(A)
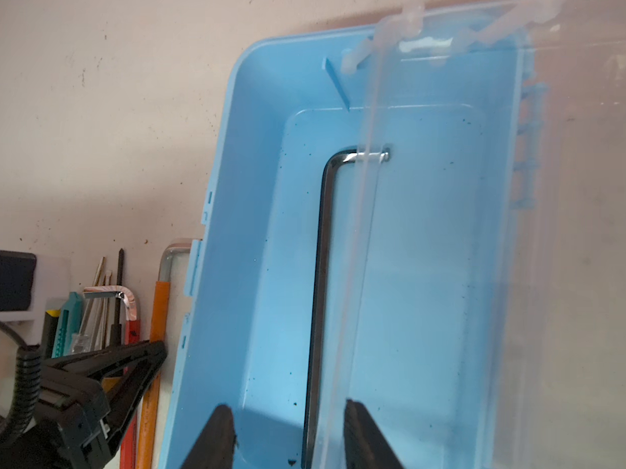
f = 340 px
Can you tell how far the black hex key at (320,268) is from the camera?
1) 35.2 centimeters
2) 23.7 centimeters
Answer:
2
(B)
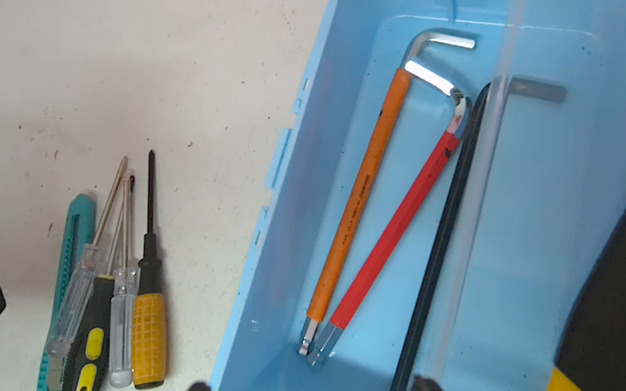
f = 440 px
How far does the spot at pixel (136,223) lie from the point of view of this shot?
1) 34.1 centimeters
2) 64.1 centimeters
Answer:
1
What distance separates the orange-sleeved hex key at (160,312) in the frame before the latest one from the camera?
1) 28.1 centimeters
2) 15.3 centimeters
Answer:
1
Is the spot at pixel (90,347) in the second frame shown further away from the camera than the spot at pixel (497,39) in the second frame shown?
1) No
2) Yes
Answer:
2
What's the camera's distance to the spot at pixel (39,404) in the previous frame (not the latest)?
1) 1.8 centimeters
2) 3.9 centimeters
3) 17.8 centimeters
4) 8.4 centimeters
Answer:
3
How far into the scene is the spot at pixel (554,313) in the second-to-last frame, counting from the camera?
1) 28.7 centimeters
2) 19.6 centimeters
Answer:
2
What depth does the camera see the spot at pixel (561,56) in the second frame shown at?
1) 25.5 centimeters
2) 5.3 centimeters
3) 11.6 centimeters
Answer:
1
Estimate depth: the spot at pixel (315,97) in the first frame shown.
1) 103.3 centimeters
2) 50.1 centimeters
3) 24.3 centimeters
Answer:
3
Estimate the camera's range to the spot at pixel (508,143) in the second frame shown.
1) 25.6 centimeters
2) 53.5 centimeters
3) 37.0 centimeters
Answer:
1
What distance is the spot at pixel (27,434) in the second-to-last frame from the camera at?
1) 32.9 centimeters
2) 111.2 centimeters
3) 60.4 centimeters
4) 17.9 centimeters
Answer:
4
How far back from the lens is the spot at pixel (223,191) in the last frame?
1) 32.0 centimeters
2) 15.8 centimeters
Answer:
1
